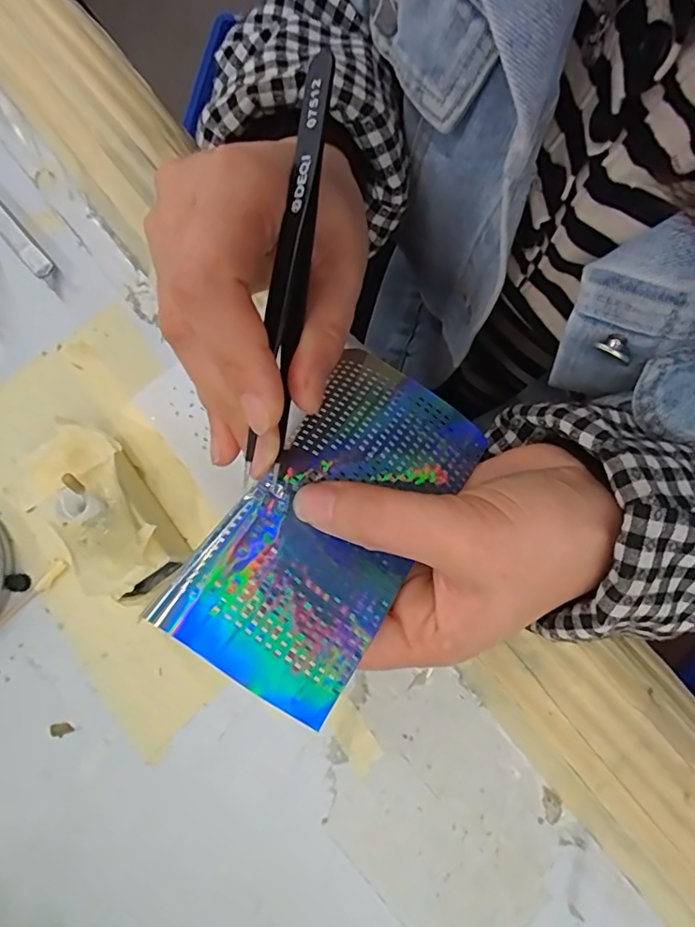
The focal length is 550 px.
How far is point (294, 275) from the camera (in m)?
0.16
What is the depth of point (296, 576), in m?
0.19
